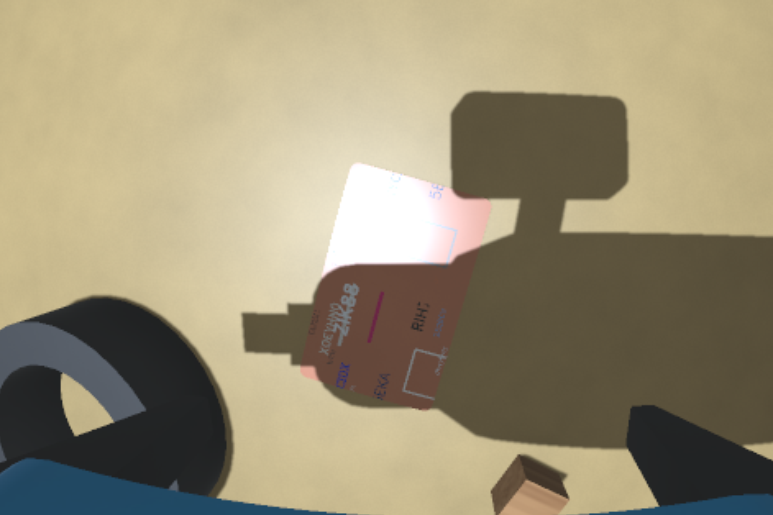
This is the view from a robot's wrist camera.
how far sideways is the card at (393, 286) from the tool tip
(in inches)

Left: 0.5in.

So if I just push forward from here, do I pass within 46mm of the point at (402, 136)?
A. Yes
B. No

B

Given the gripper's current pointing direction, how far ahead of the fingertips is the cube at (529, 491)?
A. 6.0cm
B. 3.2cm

A

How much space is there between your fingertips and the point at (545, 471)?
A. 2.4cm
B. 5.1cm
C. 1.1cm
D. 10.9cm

D

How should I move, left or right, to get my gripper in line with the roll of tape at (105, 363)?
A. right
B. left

B

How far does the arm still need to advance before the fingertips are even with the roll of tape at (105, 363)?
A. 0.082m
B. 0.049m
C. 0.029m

C

